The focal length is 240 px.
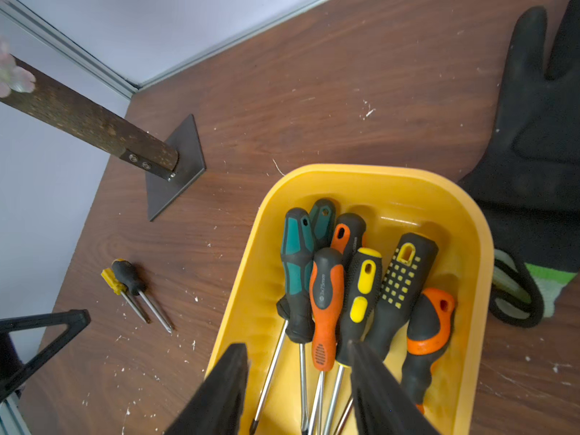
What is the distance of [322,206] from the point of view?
0.23m

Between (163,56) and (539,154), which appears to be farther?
(163,56)

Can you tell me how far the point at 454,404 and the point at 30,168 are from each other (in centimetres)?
79.4

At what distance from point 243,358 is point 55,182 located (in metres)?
0.72

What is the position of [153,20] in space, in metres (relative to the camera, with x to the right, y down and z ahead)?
(-0.271, -0.364, 0.479)

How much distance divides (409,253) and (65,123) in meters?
0.42

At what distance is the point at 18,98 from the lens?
0.27 metres

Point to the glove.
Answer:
(560, 132)

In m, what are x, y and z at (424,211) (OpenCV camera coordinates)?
(0.103, -0.005, 0.188)

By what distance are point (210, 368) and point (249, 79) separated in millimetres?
395

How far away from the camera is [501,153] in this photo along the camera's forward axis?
18.2 cm

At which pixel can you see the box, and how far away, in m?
[380, 172], 0.168 m

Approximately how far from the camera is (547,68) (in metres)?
0.19

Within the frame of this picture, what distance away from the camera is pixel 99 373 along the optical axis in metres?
0.39

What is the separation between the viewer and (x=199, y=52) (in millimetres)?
526

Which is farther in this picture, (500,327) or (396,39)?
(396,39)

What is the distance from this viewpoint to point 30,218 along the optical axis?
0.53m

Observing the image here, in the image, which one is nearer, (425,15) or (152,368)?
(425,15)

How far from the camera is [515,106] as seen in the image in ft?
0.60
